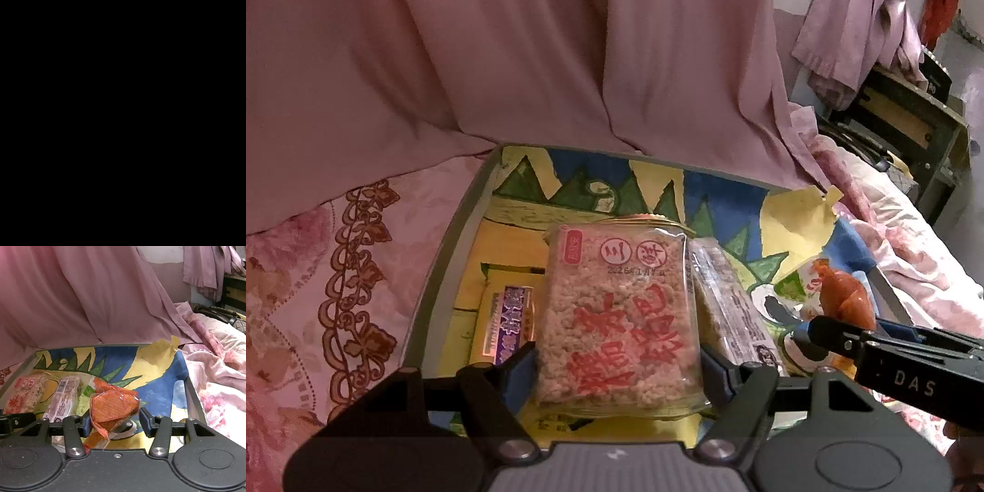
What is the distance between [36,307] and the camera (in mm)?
370

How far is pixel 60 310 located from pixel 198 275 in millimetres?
638

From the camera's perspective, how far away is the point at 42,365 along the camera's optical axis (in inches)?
12.62

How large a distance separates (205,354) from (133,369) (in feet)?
0.53

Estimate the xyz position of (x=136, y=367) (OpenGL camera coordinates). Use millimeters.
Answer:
(28, 3, -289)

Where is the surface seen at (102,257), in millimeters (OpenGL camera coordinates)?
(-68, 398, -380)

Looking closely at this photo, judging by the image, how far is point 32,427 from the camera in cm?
7.2

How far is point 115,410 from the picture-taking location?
0.12 metres

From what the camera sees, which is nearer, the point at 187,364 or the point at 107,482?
the point at 107,482

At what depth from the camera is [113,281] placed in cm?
43.3

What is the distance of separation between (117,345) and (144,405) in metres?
0.16

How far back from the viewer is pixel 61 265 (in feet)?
1.05

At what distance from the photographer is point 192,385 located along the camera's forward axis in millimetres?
185

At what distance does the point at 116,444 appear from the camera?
6.18 inches

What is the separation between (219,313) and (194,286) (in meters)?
0.26

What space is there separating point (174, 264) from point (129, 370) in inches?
23.45

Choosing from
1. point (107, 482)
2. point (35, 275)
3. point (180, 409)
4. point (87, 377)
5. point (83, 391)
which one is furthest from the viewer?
point (35, 275)

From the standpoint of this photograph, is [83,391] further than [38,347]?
No

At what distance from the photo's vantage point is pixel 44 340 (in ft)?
1.40

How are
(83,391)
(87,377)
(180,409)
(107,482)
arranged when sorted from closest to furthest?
(107,482) → (180,409) → (83,391) → (87,377)

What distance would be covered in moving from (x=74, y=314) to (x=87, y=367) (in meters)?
0.26

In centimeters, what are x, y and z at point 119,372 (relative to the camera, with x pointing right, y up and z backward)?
(-0.7, -0.7, -28.1)

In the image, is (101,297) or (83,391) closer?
(83,391)
